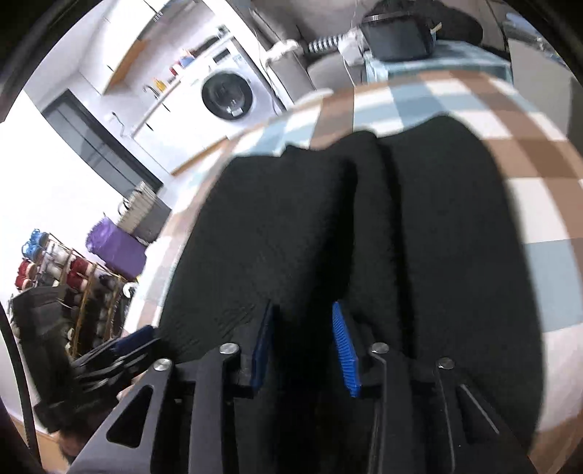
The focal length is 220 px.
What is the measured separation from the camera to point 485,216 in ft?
0.363

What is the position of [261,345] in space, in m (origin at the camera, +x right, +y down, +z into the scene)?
(-0.015, 0.039, 0.083)

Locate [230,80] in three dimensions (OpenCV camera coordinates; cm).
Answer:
(-63.0, -157.7, 153.3)

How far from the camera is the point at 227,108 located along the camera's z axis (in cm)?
185.7

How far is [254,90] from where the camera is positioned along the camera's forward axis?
1640 millimetres

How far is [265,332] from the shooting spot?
0.092 m

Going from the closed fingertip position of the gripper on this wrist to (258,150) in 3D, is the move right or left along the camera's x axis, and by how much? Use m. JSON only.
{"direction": "left", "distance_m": 0.074}

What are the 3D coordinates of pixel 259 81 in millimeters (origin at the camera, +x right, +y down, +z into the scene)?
(-351, -1534, 1563)

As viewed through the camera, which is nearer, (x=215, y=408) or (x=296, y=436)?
(x=215, y=408)

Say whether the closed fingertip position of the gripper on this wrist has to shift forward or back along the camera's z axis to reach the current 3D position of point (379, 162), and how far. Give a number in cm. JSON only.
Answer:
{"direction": "forward", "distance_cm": 3.8}

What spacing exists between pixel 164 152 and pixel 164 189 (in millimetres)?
557

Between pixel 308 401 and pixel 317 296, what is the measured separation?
62mm

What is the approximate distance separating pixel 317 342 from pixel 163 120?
305.8 centimetres

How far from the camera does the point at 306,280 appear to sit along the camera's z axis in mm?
128

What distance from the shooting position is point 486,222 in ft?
0.357

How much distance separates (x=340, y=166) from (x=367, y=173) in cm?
2.2

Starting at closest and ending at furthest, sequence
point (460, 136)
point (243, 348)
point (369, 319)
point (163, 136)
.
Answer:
point (243, 348)
point (369, 319)
point (460, 136)
point (163, 136)

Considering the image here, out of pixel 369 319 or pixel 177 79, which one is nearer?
pixel 369 319

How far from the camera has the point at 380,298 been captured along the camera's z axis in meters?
0.115

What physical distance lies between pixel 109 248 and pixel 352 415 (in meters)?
1.704

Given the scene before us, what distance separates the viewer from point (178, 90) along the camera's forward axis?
169.0 cm

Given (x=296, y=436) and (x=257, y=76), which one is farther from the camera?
(x=257, y=76)

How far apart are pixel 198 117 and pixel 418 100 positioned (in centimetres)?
257.1

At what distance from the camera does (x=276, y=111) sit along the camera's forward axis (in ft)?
5.951

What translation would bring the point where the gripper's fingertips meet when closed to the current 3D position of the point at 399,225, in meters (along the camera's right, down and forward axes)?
(0.068, -0.054, 0.011)

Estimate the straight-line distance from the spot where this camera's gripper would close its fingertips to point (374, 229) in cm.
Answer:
7.0

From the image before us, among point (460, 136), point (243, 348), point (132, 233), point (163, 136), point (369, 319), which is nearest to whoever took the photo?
point (243, 348)
